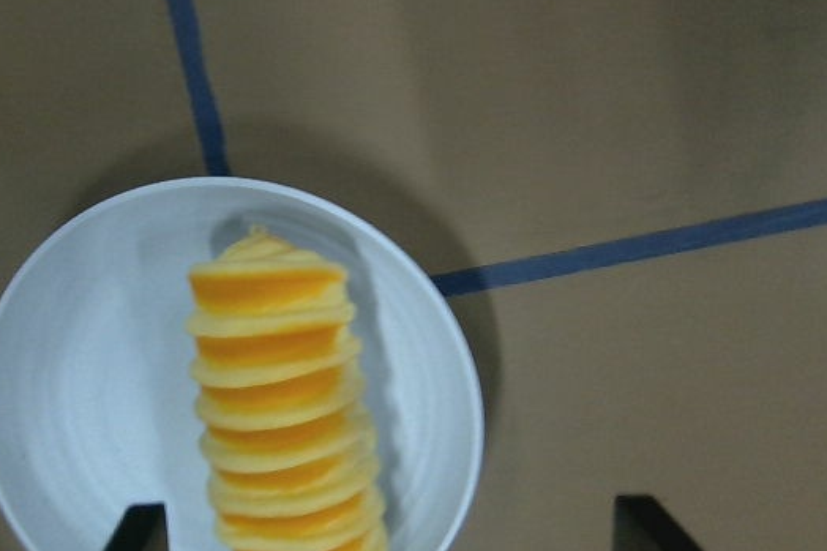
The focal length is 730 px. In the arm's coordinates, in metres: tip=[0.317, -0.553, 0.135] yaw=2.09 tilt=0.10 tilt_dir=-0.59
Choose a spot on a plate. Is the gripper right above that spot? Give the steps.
Plate: pixel (87, 425)
Spot straight below the gripper: (391, 343)
Offset right in the image ≈ -0.130 m
Offset up in the image ≈ -0.036 m
Image right, in the arm's axes = (cos(yaw), sin(yaw)) = (cos(2.09), sin(2.09)) = (-0.496, 0.868)
Image up, in the arm's axes = (-sin(yaw), cos(yaw)) = (-0.868, -0.496)
Move = offset right · image right + offset up · image up = -0.130 · (-0.496, 0.868) + (-0.036) · (-0.868, -0.496) = (0.096, -0.095) m
New position = tip + move = (0.317, -0.553) + (0.096, -0.095) = (0.413, -0.648) m
Distance to move = √(0.096² + (-0.095)²) = 0.135 m
Lined up (within 0.02 m)? 0.135 ≥ 0.02, so no
